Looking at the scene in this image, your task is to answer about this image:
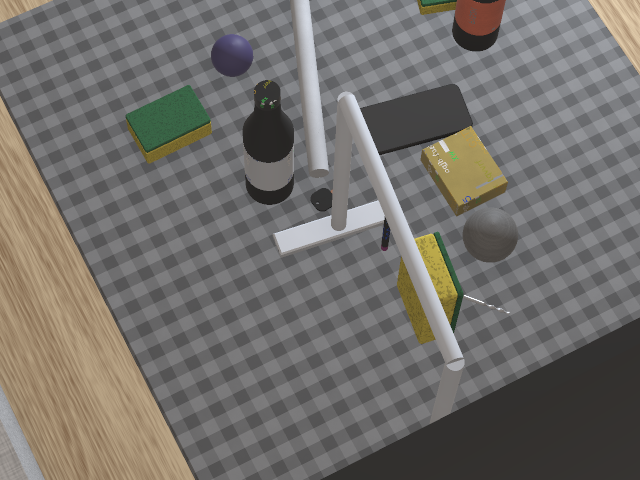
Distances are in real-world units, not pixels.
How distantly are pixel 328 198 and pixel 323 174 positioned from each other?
3.1cm

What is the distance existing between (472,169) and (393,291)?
0.596 feet

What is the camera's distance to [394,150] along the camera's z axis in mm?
2039

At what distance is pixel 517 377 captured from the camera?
6.310ft

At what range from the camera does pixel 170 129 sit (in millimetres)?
2009

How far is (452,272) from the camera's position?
1.633 m

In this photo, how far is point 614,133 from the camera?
2058 mm

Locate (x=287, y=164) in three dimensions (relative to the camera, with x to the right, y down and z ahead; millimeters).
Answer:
(-39, -89, 1930)

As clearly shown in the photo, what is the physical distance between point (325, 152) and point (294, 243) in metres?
0.126

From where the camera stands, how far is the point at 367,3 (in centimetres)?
213.0

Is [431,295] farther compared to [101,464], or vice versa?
[101,464]

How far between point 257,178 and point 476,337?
323mm

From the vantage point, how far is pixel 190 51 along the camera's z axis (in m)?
2.097

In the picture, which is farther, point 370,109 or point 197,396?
point 370,109

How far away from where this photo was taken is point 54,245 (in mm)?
2808

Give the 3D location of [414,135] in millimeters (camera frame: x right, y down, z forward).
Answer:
(118, -131, 2043)

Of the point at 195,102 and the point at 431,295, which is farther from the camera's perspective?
the point at 195,102

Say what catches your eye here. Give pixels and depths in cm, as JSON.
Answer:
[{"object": "sponge", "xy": [168, 124], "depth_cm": 201.2}]
